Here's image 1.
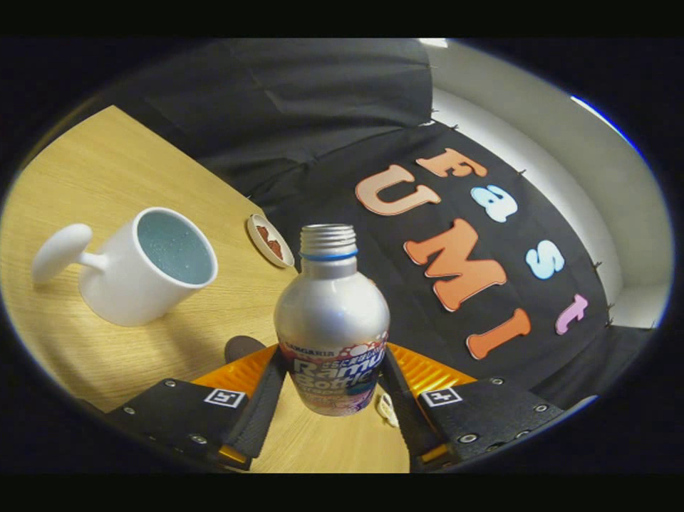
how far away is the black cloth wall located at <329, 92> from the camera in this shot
Around 676 millimetres

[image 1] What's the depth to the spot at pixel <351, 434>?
Around 300 millimetres

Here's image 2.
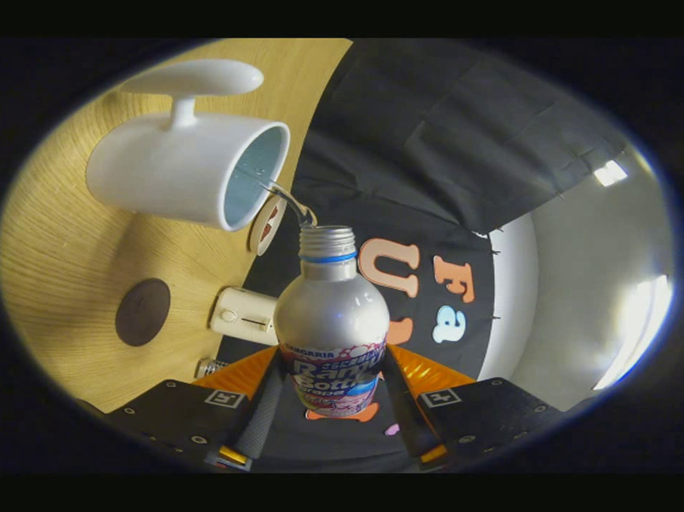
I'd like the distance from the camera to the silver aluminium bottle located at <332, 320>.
Around 102 millimetres

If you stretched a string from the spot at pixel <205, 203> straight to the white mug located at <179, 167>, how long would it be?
Around 18 millimetres

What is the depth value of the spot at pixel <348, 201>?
Around 1003 millimetres

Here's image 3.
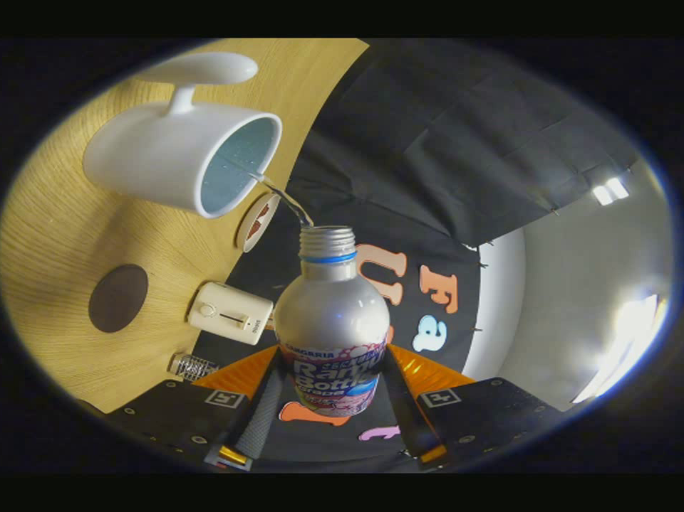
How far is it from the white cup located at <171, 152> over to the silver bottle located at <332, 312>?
Around 98 millimetres

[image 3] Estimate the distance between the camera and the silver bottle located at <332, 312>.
Around 103 millimetres

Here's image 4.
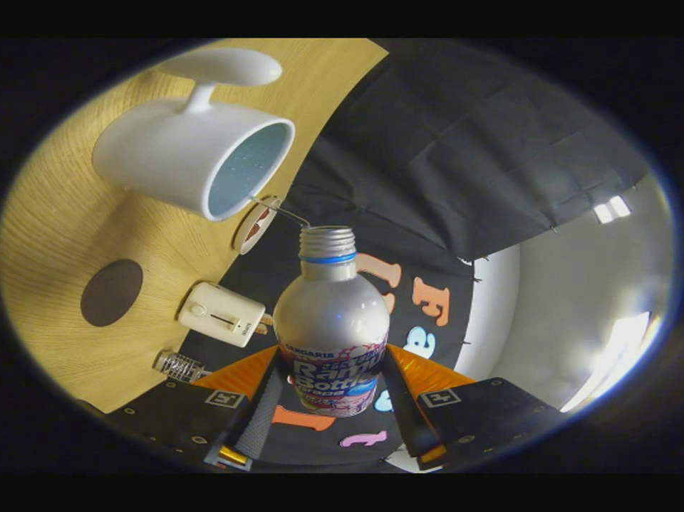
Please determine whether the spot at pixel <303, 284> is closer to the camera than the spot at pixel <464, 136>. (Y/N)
Y

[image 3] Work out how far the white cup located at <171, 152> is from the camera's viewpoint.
Around 52 millimetres

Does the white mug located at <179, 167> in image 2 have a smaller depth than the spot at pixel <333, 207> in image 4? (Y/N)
Y

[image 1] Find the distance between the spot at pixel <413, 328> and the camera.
Around 766 millimetres

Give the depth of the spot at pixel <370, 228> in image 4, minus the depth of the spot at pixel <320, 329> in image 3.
962 millimetres

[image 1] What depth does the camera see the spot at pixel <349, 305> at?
Around 106 millimetres

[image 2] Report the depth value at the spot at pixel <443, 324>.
Around 936 millimetres

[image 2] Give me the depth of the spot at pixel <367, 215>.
Around 1013 millimetres

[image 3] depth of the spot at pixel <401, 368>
Around 106 millimetres

